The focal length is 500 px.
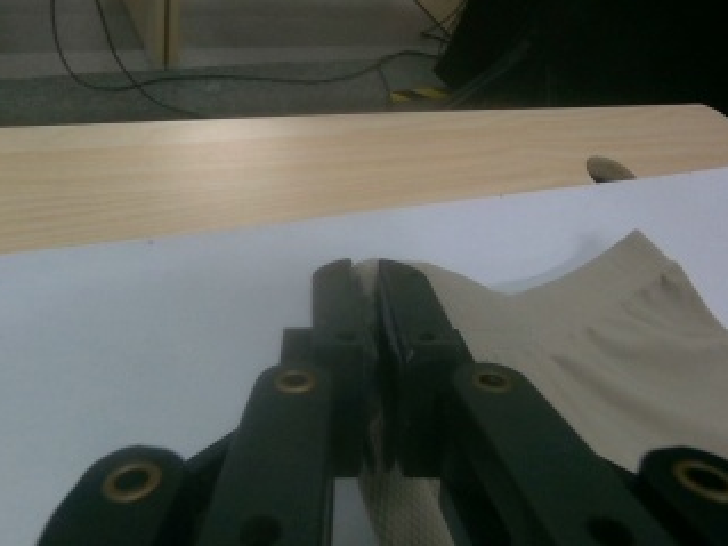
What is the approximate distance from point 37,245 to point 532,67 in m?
1.440

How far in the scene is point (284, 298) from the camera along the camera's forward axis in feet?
0.683

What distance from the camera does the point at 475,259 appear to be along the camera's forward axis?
0.858 ft

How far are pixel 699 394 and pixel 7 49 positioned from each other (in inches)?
59.34

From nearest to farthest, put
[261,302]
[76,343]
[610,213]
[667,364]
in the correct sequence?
[76,343] < [261,302] < [667,364] < [610,213]

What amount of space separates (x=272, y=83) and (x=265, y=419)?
1.492m

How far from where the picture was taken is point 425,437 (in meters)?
0.082

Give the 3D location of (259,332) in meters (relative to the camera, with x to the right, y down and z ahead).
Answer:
(-0.042, 0.024, 0.194)

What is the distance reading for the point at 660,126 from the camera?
1.591ft

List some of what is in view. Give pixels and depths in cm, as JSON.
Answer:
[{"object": "fabric", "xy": [564, 341], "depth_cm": 23.6}]

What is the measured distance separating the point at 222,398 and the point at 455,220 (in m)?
0.160

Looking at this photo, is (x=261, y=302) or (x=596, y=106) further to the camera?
(x=596, y=106)

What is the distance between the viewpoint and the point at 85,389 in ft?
0.521

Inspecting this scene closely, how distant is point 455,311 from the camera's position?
0.220 meters

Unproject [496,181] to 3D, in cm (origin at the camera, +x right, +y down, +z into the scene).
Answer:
(9.0, -6.3, 35.2)

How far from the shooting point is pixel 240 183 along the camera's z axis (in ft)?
0.886

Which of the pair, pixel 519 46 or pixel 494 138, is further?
pixel 519 46

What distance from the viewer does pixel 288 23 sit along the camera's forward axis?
64.34 inches
